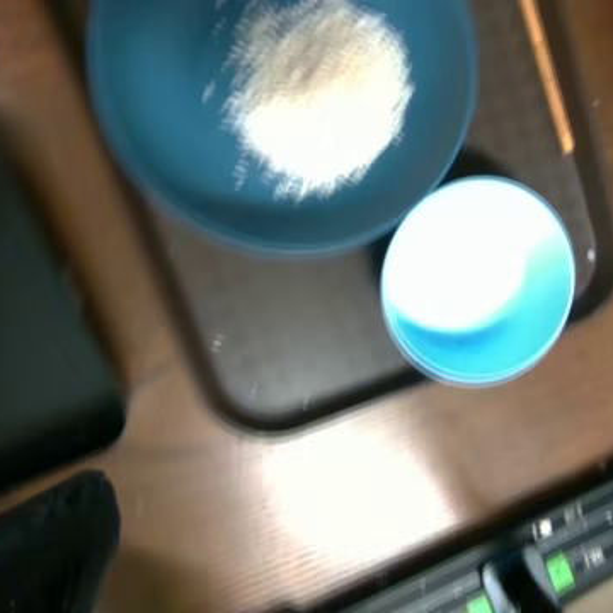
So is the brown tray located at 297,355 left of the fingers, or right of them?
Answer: left
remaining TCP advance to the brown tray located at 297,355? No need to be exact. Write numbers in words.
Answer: twenty-four centimetres
